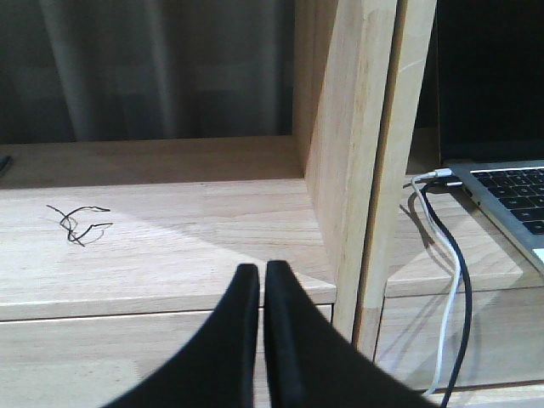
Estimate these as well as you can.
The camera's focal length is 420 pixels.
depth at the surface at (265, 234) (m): 0.393
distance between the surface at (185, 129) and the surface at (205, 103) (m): 0.054
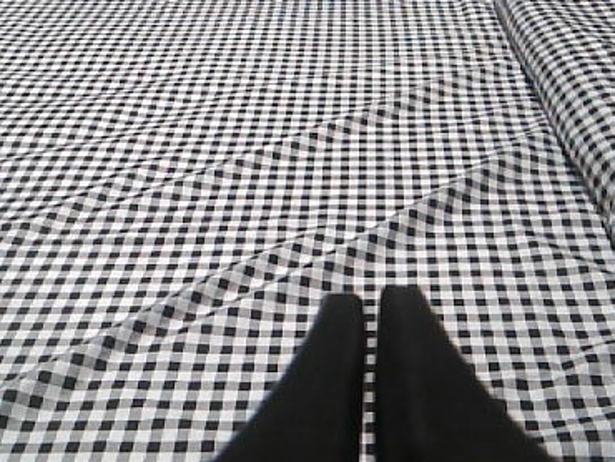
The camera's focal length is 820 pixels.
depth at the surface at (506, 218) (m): 0.812
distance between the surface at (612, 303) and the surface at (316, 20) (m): 0.687
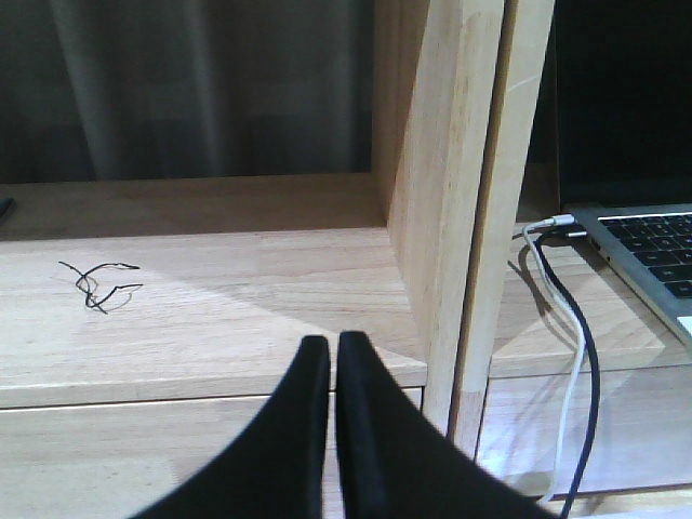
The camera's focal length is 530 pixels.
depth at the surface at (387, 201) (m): 0.472
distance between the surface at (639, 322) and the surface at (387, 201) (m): 0.212
